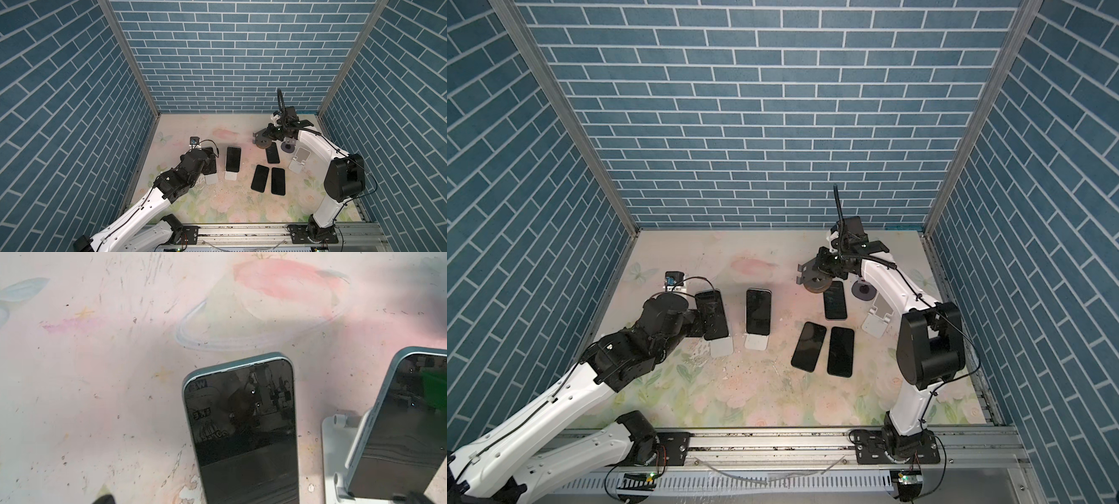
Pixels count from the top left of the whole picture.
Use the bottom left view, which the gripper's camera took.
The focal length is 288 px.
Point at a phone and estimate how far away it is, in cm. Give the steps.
Location: (242, 448)
Edges: (196, 462), (295, 440)
Span in pixels = √((295 - 196)² + (462 - 440)²) = 101 px
True span ≈ 6.9 cm
Depth = focal length × true span / span in pixels = 288 × 6.9 / 101 = 19.7 cm
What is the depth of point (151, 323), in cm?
38.7
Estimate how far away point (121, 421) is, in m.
0.324
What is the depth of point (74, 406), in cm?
32.7
